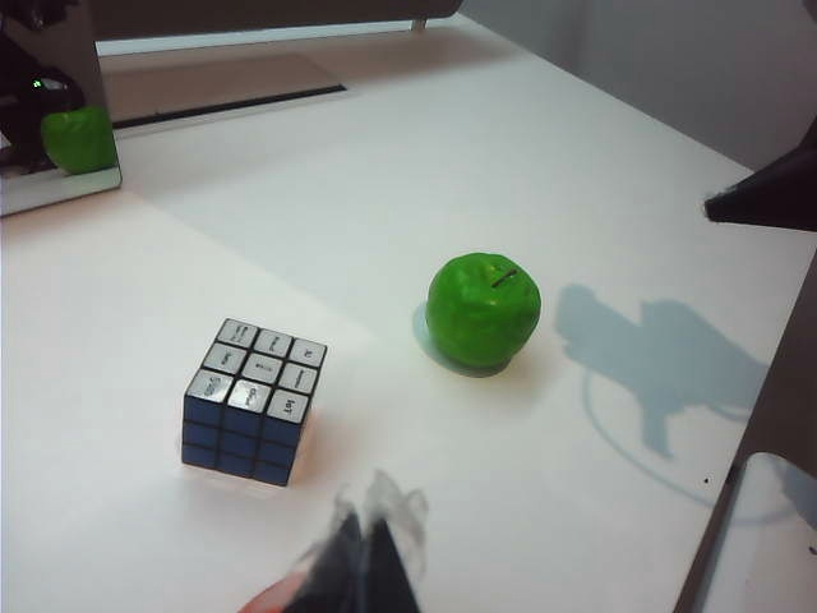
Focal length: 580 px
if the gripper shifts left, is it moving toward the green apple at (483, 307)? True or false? False.
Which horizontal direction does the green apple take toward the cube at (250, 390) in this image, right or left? Left.
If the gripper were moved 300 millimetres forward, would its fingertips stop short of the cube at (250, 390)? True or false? False.
